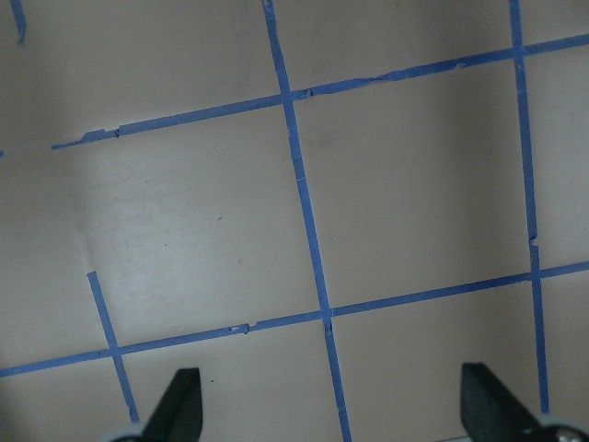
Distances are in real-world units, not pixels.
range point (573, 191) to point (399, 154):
193 mm.
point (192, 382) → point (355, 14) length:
393 mm.
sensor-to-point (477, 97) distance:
438 mm.
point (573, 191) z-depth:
458 mm.
